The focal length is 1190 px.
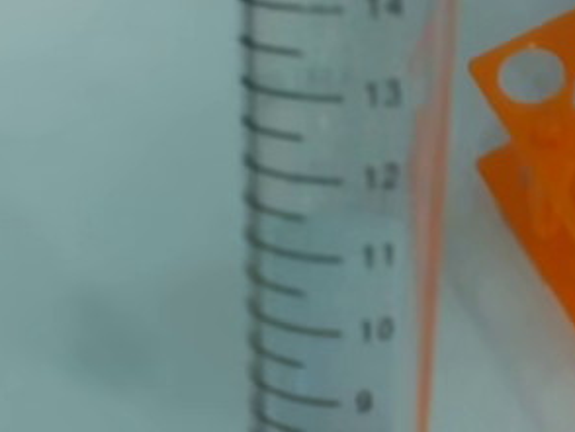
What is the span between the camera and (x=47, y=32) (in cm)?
34.3

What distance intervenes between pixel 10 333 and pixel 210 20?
102 millimetres

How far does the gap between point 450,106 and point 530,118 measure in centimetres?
5.4

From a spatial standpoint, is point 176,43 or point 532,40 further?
point 176,43

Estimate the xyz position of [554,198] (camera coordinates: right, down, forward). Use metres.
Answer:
(0.060, -0.004, 0.269)

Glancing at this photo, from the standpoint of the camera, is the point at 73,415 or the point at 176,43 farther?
the point at 176,43

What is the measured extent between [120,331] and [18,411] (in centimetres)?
3.2

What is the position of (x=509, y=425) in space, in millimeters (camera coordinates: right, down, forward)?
(55, 52, 293)

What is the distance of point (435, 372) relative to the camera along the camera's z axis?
30.2 centimetres

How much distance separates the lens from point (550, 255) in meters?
0.302

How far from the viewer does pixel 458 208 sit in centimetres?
32.0

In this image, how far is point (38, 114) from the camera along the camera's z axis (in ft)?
1.089

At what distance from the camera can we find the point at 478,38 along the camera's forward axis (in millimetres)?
338

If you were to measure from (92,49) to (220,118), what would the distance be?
0.044 metres

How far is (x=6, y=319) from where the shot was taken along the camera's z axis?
308 mm

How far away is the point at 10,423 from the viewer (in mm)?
296
